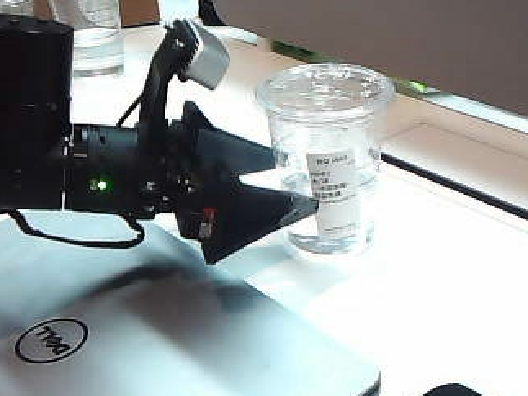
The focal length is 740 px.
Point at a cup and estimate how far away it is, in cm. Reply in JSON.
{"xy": [326, 108], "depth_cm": 47.9}
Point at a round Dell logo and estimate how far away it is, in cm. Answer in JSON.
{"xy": [53, 339], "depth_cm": 43.4}
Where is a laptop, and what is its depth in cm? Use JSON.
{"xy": [141, 364], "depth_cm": 41.3}
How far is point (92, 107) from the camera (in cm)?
81.1
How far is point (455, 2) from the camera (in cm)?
71.1
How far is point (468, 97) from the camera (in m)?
0.746
